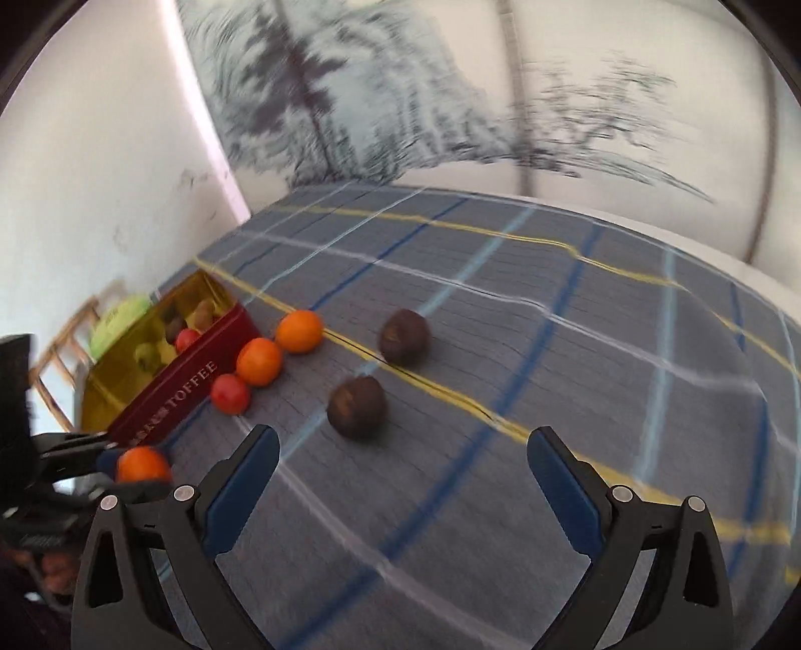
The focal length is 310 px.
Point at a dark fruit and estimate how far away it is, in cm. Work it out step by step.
Pixel: (357, 405)
Opposite edges: (330, 423), (385, 396)
Span in pixels = √((385 - 330)² + (423 - 396)²) = 61 px
Real span ≈ 3.7 cm
Distance = focal length × real span / span in pixels = 310 × 3.7 / 61 = 18.8 cm
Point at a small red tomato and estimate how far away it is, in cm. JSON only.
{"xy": [229, 391], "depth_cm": 20.6}
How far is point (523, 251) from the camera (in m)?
0.303
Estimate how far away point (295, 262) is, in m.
0.382
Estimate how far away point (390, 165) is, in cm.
62.8
